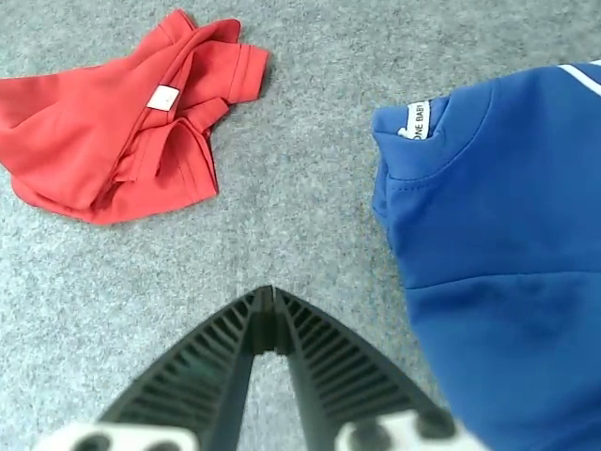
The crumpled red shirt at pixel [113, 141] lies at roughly 248 millimeters from the camera.
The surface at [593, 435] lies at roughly 178 millimeters from the camera.
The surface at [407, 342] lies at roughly 216 millimeters from the camera.
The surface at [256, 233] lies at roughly 254 millimeters from the camera.
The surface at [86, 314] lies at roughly 273 millimeters from the camera.
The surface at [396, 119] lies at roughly 201 millimeters from the camera.
